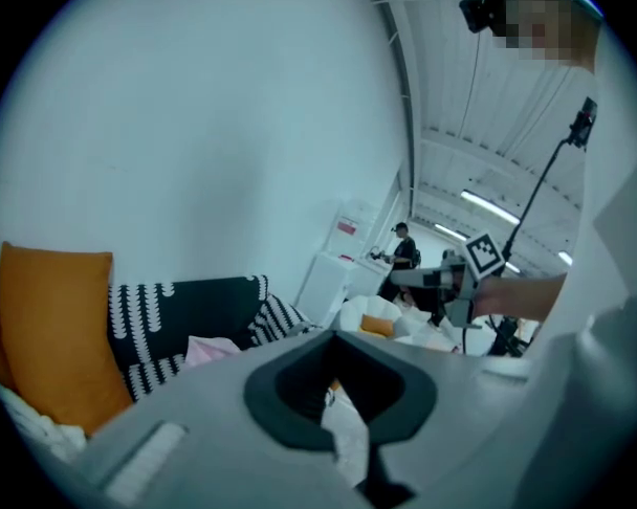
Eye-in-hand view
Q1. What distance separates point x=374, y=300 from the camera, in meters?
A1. 1.865

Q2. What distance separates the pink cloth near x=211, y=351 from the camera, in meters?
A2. 0.465

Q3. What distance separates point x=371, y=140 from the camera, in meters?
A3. 1.223

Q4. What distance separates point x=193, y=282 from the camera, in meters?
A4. 0.603

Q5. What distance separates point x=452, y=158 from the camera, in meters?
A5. 1.874

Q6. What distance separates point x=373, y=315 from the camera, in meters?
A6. 1.778

